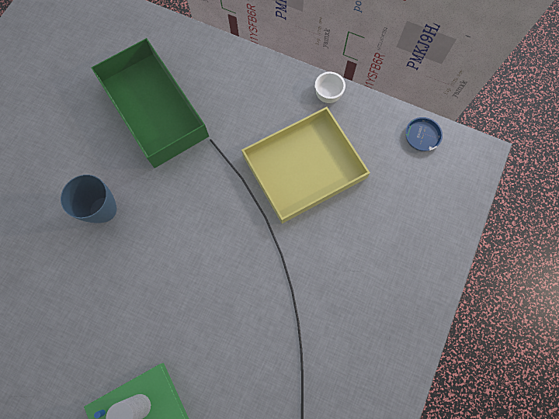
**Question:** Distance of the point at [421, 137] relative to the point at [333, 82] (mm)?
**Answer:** 158

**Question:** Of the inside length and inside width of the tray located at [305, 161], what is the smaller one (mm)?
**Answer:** 114

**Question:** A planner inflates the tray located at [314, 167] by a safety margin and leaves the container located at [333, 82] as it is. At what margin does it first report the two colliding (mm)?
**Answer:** 15

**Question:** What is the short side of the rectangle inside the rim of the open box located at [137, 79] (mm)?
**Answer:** 90

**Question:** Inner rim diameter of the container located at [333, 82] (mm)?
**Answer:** 40

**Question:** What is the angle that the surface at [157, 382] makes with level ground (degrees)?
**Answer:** 0

